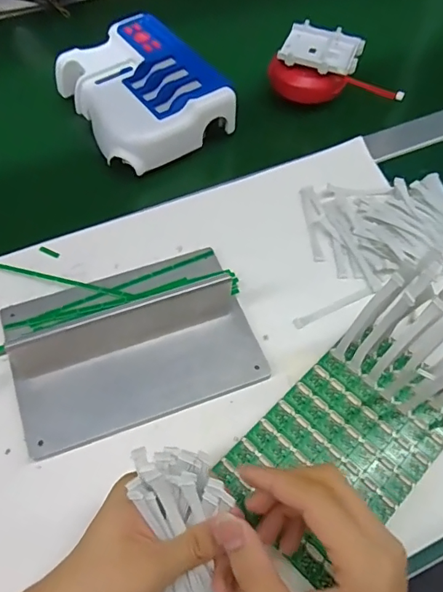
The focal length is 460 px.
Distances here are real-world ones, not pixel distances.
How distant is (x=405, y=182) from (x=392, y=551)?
0.390 meters

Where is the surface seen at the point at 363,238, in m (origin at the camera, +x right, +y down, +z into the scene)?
(0.139, -0.056, 0.467)

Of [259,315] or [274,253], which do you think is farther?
[274,253]

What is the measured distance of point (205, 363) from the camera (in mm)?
380

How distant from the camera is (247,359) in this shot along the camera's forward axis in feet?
1.260

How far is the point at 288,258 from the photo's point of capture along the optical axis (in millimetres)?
460

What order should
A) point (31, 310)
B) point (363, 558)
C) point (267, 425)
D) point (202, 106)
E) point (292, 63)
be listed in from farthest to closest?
point (292, 63), point (202, 106), point (31, 310), point (267, 425), point (363, 558)

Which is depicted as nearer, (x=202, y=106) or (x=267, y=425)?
(x=267, y=425)

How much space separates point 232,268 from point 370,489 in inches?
8.75

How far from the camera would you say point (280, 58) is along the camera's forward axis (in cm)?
55.4

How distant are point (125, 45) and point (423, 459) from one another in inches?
20.46

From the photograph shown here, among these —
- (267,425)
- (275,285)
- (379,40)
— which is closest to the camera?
(267,425)

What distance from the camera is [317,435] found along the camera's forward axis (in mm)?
347

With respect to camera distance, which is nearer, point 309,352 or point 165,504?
point 165,504

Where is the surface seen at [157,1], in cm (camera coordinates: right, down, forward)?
(-9.9, -44.6, 74.2)

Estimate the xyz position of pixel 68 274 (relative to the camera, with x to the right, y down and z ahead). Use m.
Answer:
(-0.144, -0.019, 0.432)

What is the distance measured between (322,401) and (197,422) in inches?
3.96

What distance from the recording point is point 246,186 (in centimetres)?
49.2

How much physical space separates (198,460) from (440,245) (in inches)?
12.83

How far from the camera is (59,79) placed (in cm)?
54.8

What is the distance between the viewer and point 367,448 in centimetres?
34.6

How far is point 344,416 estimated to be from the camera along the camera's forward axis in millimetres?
359

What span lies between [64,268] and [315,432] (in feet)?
0.886
